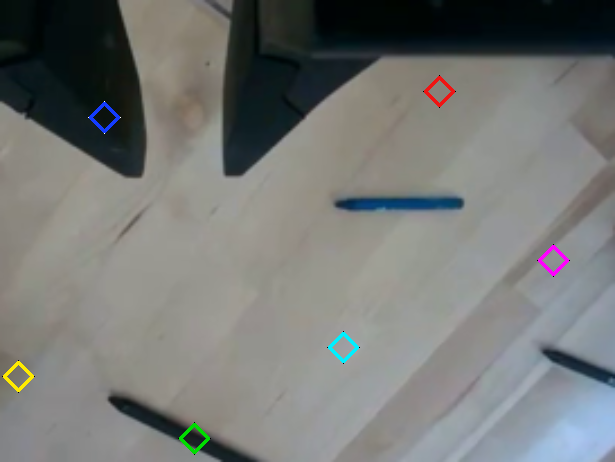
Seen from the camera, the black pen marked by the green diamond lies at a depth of 35.5 centimeters.
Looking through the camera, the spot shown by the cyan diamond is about 36.7 centimeters away.
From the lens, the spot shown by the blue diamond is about 7.4 centimeters away.
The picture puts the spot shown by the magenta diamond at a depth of 38.9 centimeters.
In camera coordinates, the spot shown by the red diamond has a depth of 32.6 centimeters.
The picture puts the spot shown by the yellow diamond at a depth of 31.0 centimeters.
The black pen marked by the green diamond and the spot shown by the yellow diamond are 13.3 centimeters apart.
